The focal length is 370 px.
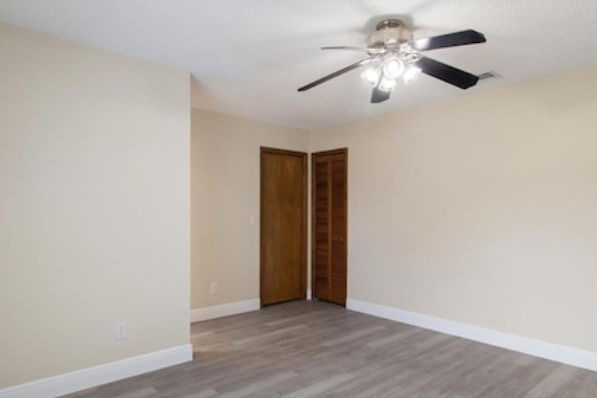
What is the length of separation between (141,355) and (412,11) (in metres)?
3.13

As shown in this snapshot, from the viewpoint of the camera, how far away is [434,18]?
7.62 ft

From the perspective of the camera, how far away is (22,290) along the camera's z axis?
246 cm

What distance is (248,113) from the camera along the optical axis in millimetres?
4611

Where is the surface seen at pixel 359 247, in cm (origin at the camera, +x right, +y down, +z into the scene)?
(81, 64, 488)

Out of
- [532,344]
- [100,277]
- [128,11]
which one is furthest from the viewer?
[532,344]

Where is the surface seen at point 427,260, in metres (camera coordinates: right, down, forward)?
(1.45, 0.70, 4.14)

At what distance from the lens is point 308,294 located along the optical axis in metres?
5.48

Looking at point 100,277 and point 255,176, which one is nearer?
point 100,277

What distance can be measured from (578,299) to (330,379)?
2.19 metres

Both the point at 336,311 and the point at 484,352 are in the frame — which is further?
the point at 336,311

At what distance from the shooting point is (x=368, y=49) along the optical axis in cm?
234

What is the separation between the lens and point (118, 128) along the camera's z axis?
2883 millimetres

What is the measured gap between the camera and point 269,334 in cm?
385

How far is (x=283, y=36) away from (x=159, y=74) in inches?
46.2

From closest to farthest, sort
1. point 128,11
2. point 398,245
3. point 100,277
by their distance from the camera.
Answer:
point 128,11 → point 100,277 → point 398,245

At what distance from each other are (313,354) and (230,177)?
2400mm

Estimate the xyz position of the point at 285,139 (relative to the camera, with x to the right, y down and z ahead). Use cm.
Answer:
(-17, -83, 528)

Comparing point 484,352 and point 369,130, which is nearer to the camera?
point 484,352

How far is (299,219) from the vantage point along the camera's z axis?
5458 mm

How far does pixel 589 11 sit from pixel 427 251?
2.58 metres

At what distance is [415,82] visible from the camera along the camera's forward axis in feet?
11.4

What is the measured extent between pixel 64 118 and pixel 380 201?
11.1 ft
